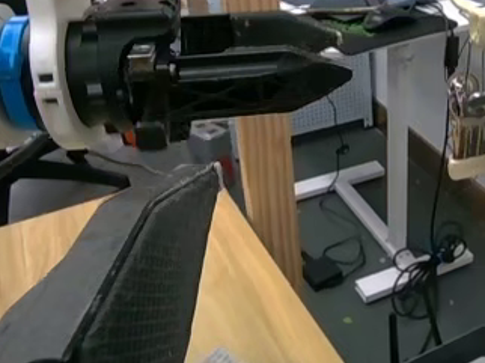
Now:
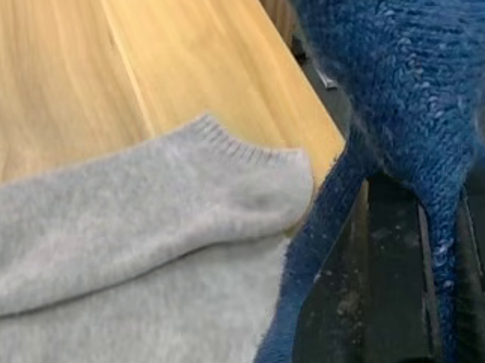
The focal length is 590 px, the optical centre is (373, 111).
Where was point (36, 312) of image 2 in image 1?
out of view
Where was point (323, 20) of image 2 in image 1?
moved
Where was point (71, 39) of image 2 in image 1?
hidden
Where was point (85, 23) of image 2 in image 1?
hidden
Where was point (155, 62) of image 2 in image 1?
hidden
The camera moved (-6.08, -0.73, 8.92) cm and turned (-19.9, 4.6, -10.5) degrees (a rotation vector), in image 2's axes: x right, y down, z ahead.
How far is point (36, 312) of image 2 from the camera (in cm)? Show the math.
Match in image 1: out of view, so can't triangulate
Depth ~ 24.2 cm
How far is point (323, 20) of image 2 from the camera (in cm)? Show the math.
Match in image 1: it moved, so can't triangulate
Depth ~ 8.0 cm
